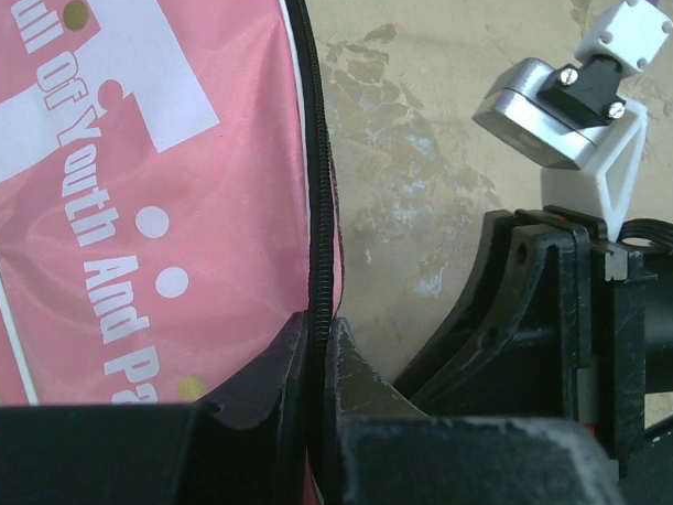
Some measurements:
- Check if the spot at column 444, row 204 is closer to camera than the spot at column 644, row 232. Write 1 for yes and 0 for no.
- 0
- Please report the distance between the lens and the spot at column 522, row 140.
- Around 6.3 inches.
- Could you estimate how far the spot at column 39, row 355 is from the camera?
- 6.8 inches or so.
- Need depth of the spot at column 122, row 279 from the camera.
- I'd say 6.7 inches.
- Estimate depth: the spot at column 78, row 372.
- About 6.6 inches.
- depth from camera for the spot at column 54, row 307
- Approximately 6.9 inches.
